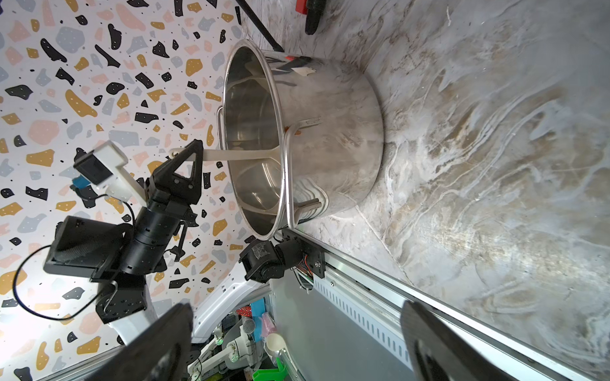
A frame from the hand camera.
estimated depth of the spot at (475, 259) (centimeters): 24.8
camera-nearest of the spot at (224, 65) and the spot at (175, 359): spot at (175, 359)
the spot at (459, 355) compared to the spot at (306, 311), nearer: spot at (459, 355)
